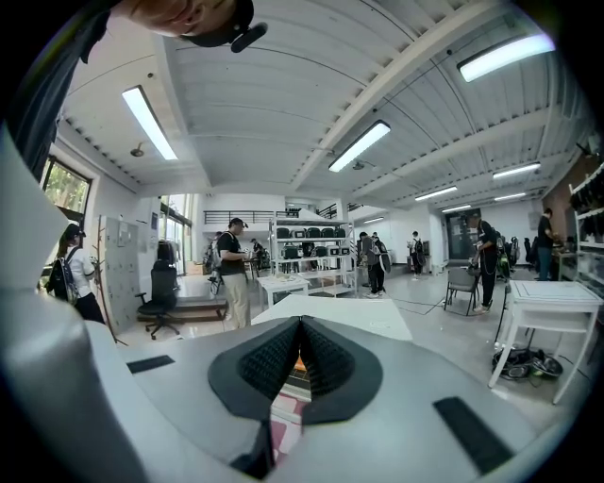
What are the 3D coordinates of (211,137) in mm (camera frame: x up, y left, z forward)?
(1553, 1306, 1544)

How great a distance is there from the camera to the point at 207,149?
1758mm

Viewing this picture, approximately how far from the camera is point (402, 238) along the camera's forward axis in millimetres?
4697

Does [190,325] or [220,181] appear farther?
[220,181]

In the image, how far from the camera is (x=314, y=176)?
311.2cm

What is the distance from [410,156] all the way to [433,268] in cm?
428.2

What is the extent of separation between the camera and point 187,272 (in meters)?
4.219

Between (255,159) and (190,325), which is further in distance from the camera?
(255,159)

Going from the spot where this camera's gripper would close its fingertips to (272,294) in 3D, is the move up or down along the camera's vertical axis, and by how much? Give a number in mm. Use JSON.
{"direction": "down", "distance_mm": 576}

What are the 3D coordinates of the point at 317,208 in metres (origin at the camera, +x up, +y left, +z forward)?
(1.270, -0.523, 4.790)

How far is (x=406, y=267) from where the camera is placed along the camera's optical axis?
4.686 meters

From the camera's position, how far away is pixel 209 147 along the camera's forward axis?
173.3cm

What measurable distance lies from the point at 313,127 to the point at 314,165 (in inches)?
29.41

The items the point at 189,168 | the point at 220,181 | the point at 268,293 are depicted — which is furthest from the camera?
the point at 220,181

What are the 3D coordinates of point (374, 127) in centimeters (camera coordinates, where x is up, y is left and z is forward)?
(134.1, -82.1, 124.5)

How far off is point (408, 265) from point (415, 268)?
307mm

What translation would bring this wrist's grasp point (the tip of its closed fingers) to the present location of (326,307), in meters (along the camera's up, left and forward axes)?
(-0.162, -0.088, 0.355)

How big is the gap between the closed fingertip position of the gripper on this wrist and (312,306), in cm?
40.5

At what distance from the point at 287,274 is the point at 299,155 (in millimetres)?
2149

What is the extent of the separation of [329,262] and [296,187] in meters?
2.587

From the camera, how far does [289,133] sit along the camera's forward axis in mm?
1753

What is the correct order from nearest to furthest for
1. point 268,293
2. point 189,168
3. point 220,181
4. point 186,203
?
1. point 268,293
2. point 189,168
3. point 220,181
4. point 186,203

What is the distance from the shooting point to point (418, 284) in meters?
3.476

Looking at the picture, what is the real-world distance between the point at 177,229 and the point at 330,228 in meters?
5.229

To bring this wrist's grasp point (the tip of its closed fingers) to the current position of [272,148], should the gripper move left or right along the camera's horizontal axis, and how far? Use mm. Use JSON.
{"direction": "left", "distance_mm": 491}

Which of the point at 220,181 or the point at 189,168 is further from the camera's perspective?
the point at 220,181

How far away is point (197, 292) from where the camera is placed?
2.628 meters
